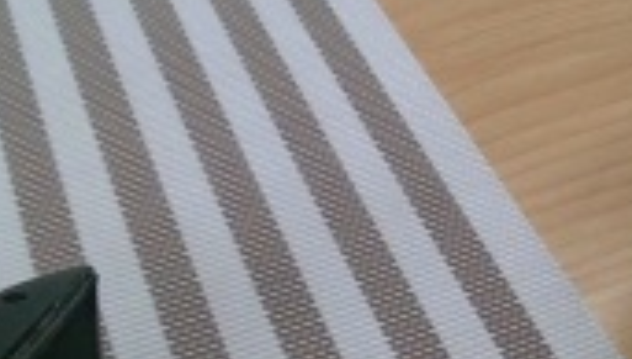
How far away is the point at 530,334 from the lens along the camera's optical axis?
0.588 ft

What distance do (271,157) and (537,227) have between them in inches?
2.77

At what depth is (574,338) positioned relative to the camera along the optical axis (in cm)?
17.9

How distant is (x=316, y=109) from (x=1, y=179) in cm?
8.3

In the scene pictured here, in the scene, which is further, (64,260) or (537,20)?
(537,20)

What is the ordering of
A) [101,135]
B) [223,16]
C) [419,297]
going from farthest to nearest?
[223,16] → [101,135] → [419,297]

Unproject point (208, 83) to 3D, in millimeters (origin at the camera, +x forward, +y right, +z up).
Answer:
(228, -29, 26)

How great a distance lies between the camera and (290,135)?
0.216m

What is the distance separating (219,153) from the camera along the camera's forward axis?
8.29 inches

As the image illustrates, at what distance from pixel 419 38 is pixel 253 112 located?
0.197ft

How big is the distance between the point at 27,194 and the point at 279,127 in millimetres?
66

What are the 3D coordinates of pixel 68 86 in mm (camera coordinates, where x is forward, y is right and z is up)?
(223, -67, 24)

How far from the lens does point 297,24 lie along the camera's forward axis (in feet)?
0.811

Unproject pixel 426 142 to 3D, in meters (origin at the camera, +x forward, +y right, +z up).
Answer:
(0.218, 0.030, 0.010)

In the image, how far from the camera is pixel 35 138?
8.25 inches

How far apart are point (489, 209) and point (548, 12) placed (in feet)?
0.288

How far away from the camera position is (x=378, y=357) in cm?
17.4

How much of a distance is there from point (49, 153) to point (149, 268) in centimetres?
4.5

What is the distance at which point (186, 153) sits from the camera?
210 mm

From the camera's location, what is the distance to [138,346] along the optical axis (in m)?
0.172

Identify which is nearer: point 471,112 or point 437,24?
point 471,112

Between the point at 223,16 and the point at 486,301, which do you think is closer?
the point at 486,301

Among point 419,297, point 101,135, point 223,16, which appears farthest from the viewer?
point 223,16
